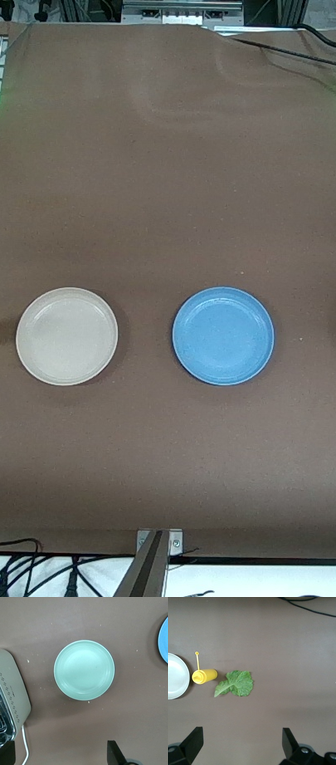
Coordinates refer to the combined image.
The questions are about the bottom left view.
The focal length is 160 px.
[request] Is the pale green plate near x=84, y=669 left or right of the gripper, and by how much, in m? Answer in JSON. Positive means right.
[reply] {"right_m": 0.054}
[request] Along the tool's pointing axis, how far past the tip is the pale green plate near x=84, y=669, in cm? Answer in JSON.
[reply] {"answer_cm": 37.5}
